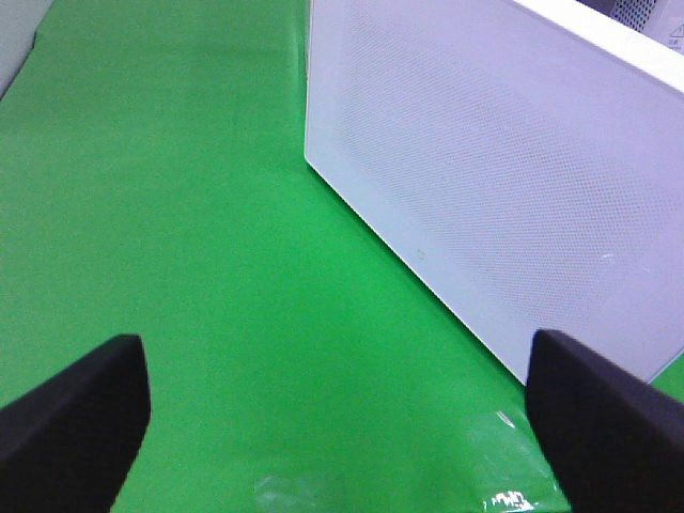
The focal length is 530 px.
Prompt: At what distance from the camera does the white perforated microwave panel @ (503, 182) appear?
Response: The depth is 325 millimeters.

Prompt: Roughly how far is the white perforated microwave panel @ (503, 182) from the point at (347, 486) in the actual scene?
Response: Somewhere around 212 millimeters.

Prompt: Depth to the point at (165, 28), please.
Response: Looks like 698 millimeters.

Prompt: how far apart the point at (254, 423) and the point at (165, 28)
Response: Somewhere around 553 millimeters.

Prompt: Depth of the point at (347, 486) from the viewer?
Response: Looks like 330 millimeters.

